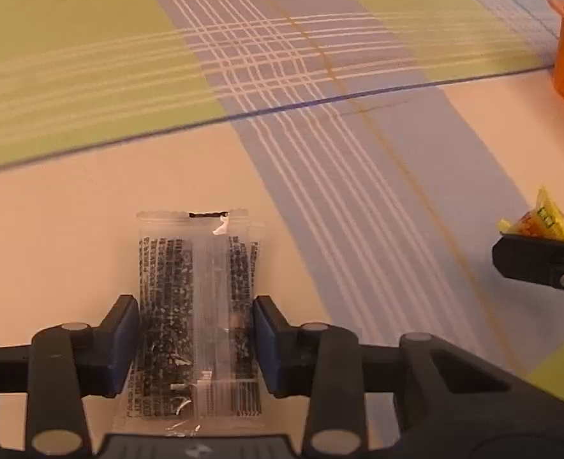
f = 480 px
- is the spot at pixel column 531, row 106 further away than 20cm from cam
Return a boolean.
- True
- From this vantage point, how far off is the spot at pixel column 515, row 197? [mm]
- Roughly 249mm.
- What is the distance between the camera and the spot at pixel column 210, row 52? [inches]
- 10.2in from the camera.
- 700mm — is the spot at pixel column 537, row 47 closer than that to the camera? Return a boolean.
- True
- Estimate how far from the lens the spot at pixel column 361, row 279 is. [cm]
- It's 19.8cm away.
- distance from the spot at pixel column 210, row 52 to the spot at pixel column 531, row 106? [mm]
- Roughly 230mm.
